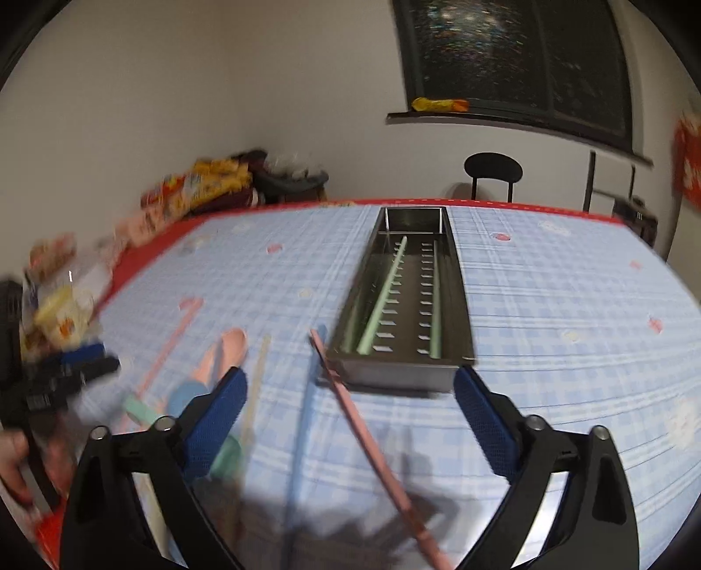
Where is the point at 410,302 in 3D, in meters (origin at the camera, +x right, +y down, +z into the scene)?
(0.061, 0.011, 0.267)

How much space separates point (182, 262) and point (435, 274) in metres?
0.440

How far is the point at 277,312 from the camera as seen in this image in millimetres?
282

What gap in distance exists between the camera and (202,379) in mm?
198

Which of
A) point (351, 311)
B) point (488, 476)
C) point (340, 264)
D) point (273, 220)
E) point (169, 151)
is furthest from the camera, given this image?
point (169, 151)

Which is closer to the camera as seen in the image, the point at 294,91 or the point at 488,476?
the point at 488,476

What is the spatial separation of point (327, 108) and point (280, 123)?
0.829ft

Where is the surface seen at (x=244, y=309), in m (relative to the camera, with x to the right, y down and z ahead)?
(-0.120, 0.020, 0.293)

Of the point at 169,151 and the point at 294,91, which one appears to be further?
the point at 294,91

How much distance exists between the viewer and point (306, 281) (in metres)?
0.325

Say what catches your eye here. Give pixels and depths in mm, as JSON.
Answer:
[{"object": "long perforated steel tray", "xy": [460, 333], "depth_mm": 174}, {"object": "blue chopstick", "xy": [302, 430], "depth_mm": 168}]

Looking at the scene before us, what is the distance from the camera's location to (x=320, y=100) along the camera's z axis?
1026mm

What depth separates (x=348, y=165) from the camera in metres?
1.189

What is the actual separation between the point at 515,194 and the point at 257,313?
1296 mm

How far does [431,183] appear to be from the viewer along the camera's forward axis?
1156 mm

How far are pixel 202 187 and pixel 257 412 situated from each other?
93.9 centimetres

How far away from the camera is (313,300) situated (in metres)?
0.291

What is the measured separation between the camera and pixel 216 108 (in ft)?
3.114
